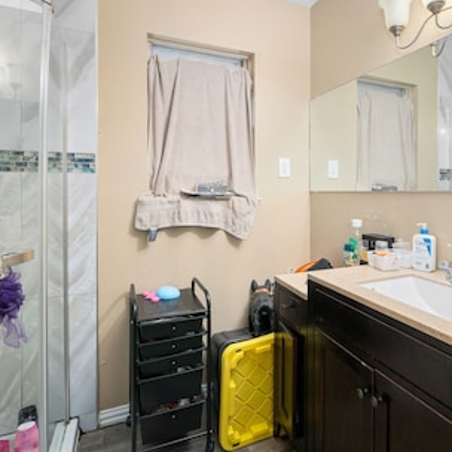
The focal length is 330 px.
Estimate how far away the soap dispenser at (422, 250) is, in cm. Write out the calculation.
Edges: (423, 222), (425, 272)
True size ≈ 20.7 cm
Size in the image = √((425 − 423)² + (272 − 222)²) = 50 px
Depth = focal length × true size / size in the image = 330 × 20.7 / 50 = 136.6 cm
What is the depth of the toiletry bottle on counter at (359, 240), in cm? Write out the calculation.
Edges: (355, 217), (362, 264)
True size ≈ 24.5 cm
Size in the image = √((362 − 355)² + (264 − 217)²) = 48 px
Depth = focal length × true size / size in the image = 330 × 24.5 / 48 = 168.4 cm
